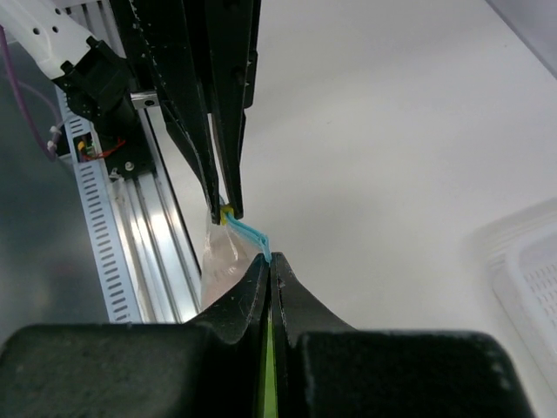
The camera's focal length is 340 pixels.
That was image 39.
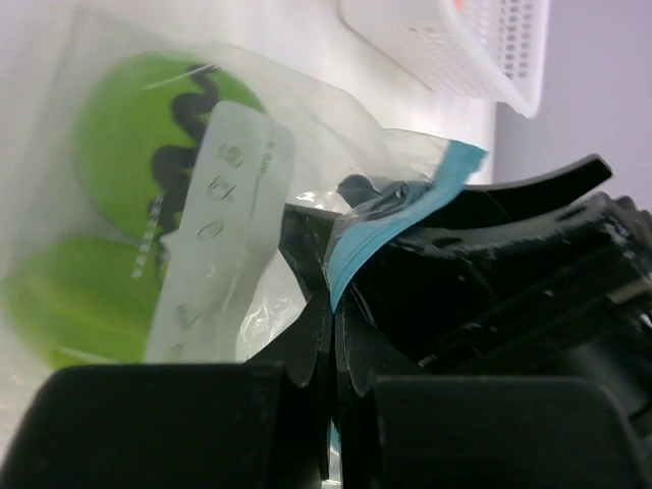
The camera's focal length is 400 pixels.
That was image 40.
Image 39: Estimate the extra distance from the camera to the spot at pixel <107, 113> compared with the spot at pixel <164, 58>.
approx. 12.7 inches
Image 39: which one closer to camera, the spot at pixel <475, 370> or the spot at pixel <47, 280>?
the spot at pixel <475, 370>
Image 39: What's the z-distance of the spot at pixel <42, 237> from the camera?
approx. 19.3 inches
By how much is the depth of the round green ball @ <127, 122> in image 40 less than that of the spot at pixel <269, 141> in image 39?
14.3 inches
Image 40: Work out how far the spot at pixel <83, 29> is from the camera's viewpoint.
approx. 7.0 inches
